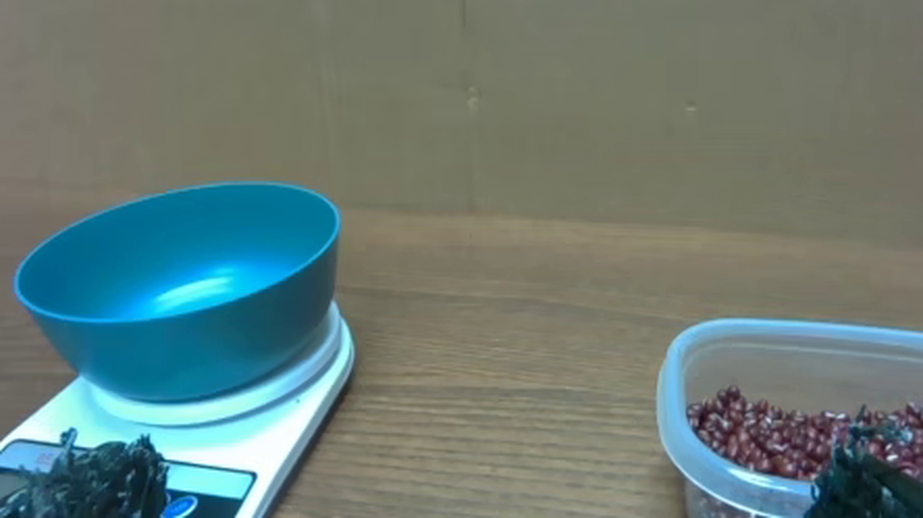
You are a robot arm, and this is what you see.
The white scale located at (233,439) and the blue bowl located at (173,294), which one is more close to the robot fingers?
The white scale
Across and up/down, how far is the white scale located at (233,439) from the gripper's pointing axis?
Left 13.3 cm, then down 16.7 cm
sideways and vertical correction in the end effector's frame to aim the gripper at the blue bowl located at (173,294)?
Left 20.8 cm, then down 14.5 cm
